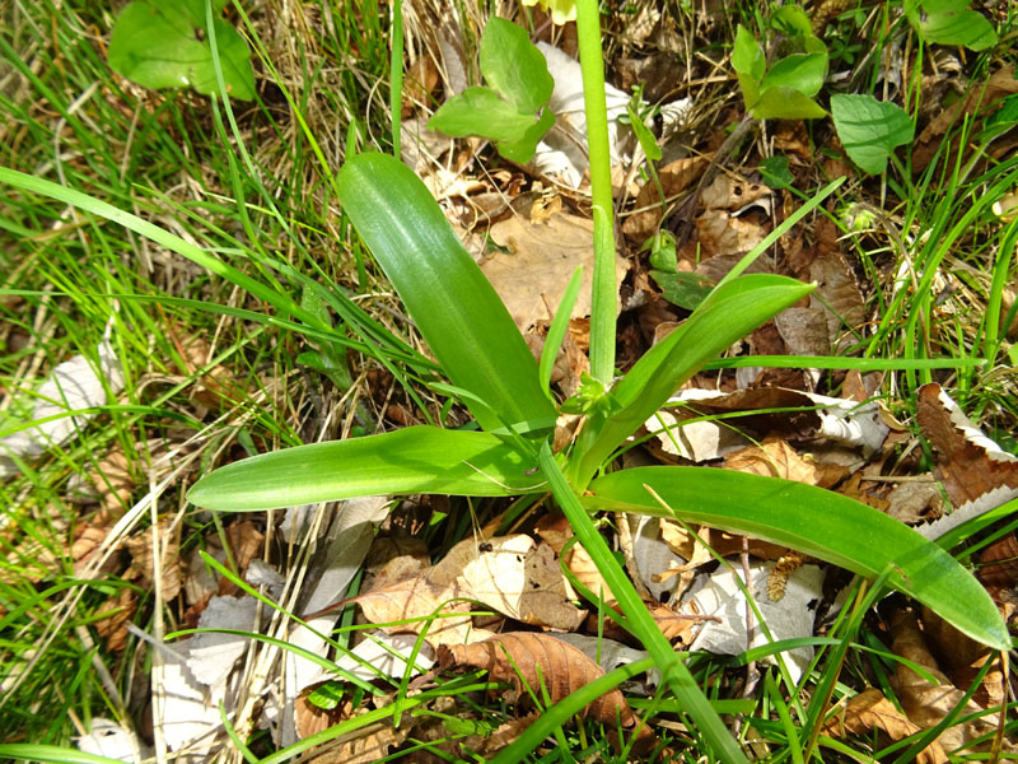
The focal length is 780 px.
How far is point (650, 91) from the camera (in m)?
0.35
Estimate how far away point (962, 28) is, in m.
0.28
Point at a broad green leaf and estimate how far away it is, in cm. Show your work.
Pixel: (370, 470)
Endpoints: (190, 490), (533, 462)
Apparent size = sqrt((533 - 190)**2 + (490 - 462)**2) = 344 px
True size ~ 9.9 cm
Distance from the camera = focal length * true size / apparent size = 780 * 9.9 / 344 = 22.4 cm
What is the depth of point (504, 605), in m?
0.25
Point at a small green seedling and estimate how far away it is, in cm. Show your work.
Pixel: (504, 96)
Endpoints: (495, 147), (521, 28)
Apparent size = sqrt((521 - 495)**2 + (147 - 28)**2) = 122 px
True size ~ 4.6 cm
Distance from the camera = focal length * true size / apparent size = 780 * 4.6 / 122 = 29.4 cm
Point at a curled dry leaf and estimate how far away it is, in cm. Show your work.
Pixel: (542, 670)
Endpoints: (440, 647), (649, 731)
Apparent size = sqrt((649 - 440)**2 + (731 - 647)**2) = 225 px
True size ~ 6.7 cm
Distance from the camera = focal length * true size / apparent size = 780 * 6.7 / 225 = 23.2 cm
